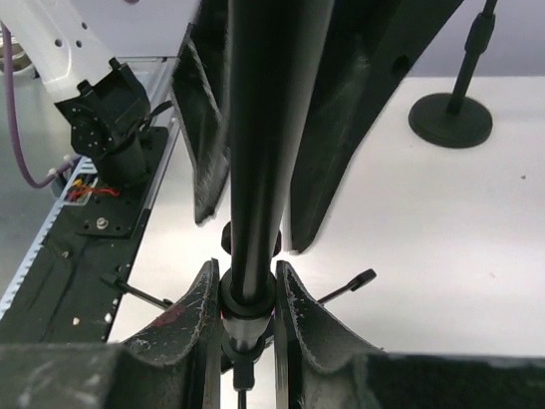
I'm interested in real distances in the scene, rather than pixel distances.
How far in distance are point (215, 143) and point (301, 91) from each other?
97 mm

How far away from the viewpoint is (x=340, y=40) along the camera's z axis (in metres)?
0.158

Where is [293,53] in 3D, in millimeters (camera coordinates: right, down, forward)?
(2, -18, 46)

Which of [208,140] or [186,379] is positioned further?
[208,140]

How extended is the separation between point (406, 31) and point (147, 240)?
0.374 metres

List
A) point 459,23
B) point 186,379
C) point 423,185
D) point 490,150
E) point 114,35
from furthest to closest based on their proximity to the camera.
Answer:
point 114,35
point 459,23
point 490,150
point 423,185
point 186,379

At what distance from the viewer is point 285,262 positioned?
143mm

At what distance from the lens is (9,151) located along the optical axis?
0.564 metres

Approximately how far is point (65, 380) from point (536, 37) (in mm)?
802

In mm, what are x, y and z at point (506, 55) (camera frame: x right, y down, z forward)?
(391, -249, 664)

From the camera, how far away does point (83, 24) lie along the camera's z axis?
15.08 inches

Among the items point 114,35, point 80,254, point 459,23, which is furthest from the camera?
point 114,35

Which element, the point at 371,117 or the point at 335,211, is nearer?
the point at 371,117

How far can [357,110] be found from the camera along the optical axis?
147 mm

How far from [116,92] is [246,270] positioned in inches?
14.61

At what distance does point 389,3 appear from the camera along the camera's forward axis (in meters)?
0.144

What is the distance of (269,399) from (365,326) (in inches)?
4.40

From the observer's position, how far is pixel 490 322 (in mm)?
366

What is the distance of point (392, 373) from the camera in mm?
33

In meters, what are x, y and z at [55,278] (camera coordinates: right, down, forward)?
(-0.236, 0.080, 0.412)

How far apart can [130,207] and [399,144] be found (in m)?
0.361

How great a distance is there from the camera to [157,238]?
449 millimetres
